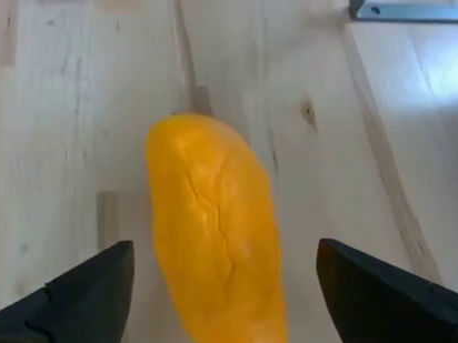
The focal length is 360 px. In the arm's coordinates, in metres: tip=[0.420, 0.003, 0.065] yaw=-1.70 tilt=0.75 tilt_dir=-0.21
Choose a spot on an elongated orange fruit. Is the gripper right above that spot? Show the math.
Elongated orange fruit: at (219, 238)
Where the gripper would land: (223, 275)
Gap right in the picture ≈ -0.001 m
Gap up in the picture ≈ 0.013 m
Picture right, in the arm's axes = (cos(yaw), sin(yaw)) = (cos(-1.70), sin(-1.70)) = (-0.129, -0.992)
Picture up, in the arm's axes = (-sin(yaw), cos(yaw)) = (0.992, -0.129)
Move = gap right · picture right + gap up · picture up = -0.001 · (-0.129, -0.992) + 0.013 · (0.992, -0.129) = (0.013, -0.001) m
New position = tip + move = (0.420, 0.003) + (0.013, -0.001) = (0.433, 0.002) m
Length of the move = √(0.013² + (-0.001)²) = 0.013 m
Lined up (within 0.02 m)? 0.013 < 0.02, so yes
